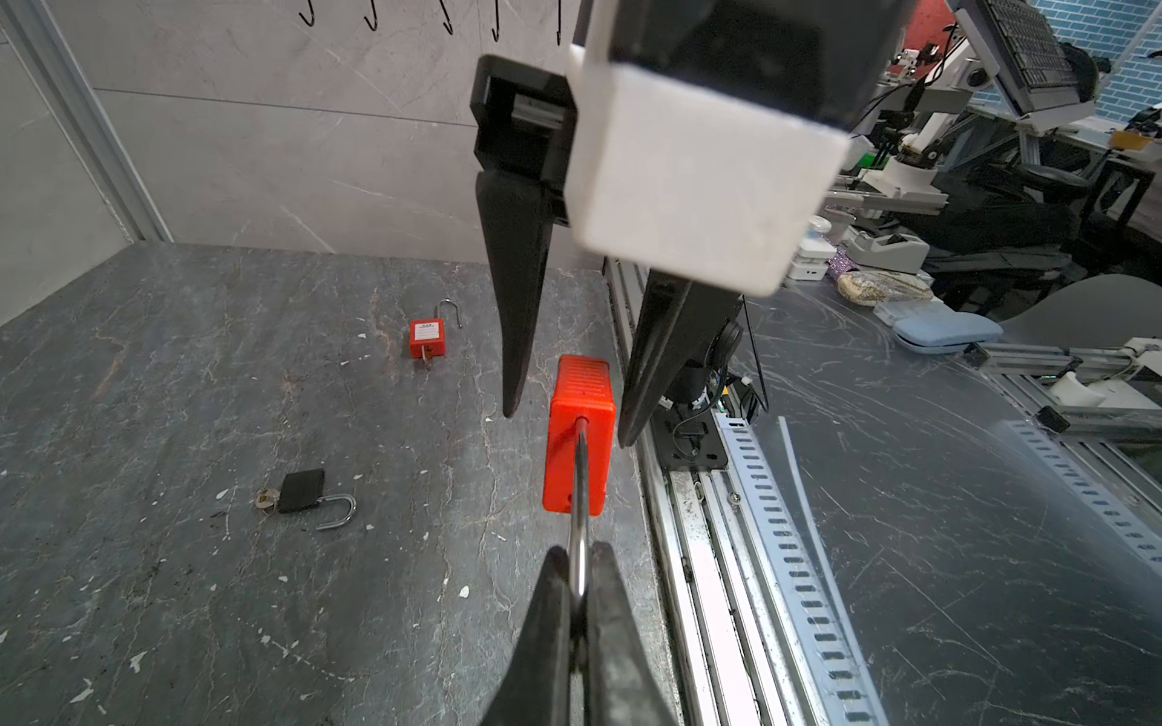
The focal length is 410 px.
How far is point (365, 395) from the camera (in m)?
0.437
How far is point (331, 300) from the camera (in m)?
0.553
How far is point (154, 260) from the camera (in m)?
0.576
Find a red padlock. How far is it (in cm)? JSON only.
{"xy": [430, 343], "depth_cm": 48.1}
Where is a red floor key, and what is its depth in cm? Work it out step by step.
Position in the image: (583, 406)
Edge pixels: (548, 432), (613, 438)
Apparent size = √((613 − 548)² + (438 − 432)²) = 65 px
Real size ≈ 2.0 cm
Distance from the camera = focal length × real size / apparent size = 410 × 2.0 / 65 = 12.6 cm
